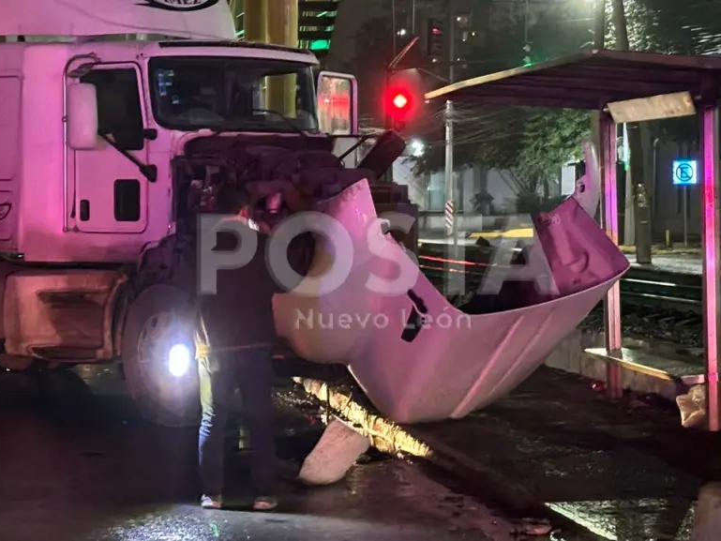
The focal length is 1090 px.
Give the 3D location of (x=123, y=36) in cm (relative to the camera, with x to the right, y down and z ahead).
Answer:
(-211, -208, 969)

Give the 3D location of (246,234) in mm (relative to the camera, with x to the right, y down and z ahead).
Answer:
(-706, -220, 6715)

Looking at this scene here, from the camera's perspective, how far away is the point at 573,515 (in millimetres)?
6208

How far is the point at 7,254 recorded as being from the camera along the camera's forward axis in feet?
32.5

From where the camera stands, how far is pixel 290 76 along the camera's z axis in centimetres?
1013

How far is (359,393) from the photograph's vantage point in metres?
9.33

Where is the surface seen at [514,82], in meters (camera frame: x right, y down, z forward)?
(1.16, -1.41, 8.17)

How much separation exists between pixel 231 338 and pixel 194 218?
2279 mm

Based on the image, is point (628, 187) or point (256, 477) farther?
point (628, 187)

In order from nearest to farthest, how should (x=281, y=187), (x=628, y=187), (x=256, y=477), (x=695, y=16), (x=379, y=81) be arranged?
(x=256, y=477) → (x=281, y=187) → (x=628, y=187) → (x=695, y=16) → (x=379, y=81)

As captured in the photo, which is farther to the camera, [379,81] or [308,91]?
[379,81]

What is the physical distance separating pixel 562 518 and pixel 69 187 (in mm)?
5414

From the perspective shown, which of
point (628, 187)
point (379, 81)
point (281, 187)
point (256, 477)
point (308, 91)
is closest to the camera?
point (256, 477)

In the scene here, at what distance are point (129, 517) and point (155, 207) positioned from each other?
3.55 m

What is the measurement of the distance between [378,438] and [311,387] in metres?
2.19

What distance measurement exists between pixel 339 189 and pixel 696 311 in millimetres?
7071

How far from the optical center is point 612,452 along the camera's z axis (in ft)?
24.8

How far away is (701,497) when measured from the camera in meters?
5.27

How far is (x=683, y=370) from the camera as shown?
8477 millimetres

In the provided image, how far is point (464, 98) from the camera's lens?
8878mm

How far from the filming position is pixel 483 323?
7.09 meters

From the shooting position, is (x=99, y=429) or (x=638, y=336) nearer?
(x=99, y=429)

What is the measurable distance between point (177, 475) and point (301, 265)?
5.59 ft
